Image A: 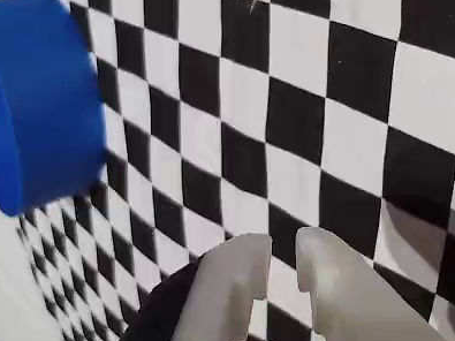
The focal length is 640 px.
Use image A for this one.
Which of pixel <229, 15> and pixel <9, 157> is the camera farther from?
Pixel <9, 157> is the farther one.

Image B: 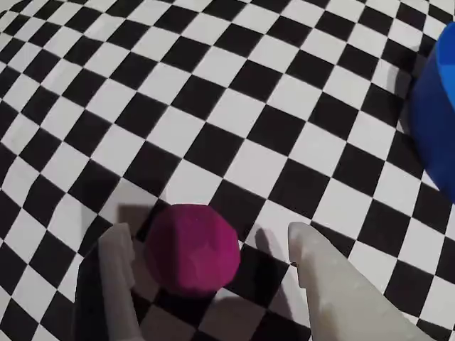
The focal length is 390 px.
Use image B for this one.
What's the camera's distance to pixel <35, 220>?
The depth is 154 mm.

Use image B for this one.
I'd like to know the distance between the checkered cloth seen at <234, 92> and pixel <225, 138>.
25 mm or so.

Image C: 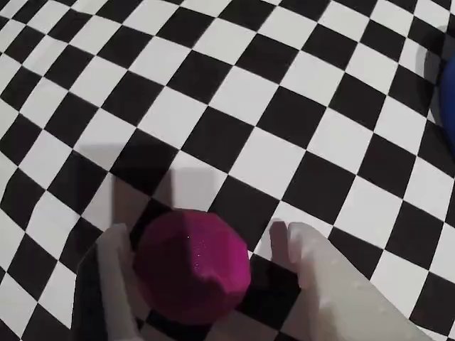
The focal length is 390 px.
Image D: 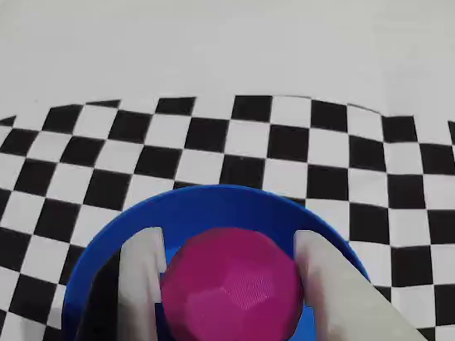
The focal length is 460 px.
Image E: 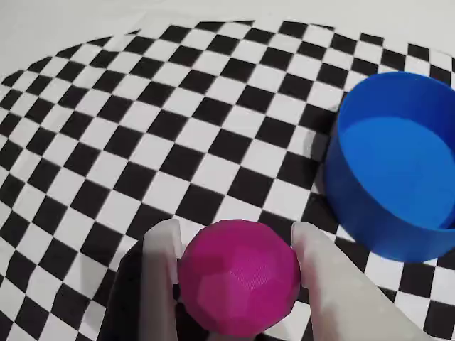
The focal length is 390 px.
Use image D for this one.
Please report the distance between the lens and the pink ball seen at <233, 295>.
Approximately 98 mm.

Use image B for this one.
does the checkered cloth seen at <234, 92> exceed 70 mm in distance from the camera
Yes

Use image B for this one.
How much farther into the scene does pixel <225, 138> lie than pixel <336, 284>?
Pixel <225, 138> sits 87 mm further back.

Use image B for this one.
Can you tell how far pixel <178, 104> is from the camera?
Pixel <178, 104> sits about 179 mm away.

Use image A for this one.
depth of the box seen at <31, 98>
About 233 mm.

